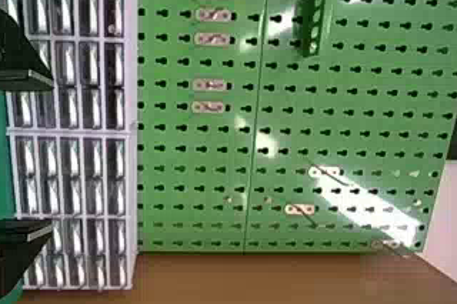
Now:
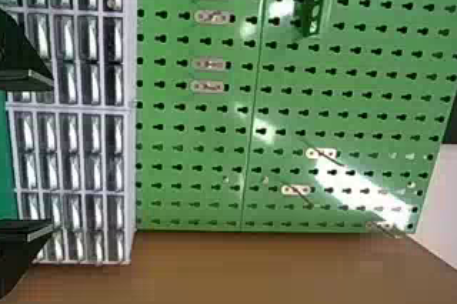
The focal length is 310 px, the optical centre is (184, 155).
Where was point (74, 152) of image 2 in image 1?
[76, 175]
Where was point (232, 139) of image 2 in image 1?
[233, 159]
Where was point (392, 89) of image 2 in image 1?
[393, 106]
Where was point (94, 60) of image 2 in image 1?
[96, 85]
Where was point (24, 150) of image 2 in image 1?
[25, 175]
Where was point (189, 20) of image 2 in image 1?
[189, 43]
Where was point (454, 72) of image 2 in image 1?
[455, 89]
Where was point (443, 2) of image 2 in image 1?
[441, 21]
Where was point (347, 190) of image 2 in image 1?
[352, 209]
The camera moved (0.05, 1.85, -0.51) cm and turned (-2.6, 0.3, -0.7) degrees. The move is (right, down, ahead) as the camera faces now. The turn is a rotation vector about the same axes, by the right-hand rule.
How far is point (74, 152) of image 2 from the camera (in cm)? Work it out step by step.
Match in image 1: (76, 175)
Lens distortion: small
Corrected for the turn = (76, 175) rotated by (2.6, -0.3, 0.7) degrees = (74, 160)
Disparity in y = 160 - 152 = 8 px, too small to triangulate
Estimated depth ≈ 63.8 cm
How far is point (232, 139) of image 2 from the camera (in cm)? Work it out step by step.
Match in image 1: (233, 159)
Lens distortion: small
Corrected for the turn = (233, 159) rotated by (2.6, -0.3, 0.7) degrees = (231, 146)
Disparity in y = 146 - 139 = 7 px, too small to triangulate
Estimated depth ≈ 83.6 cm
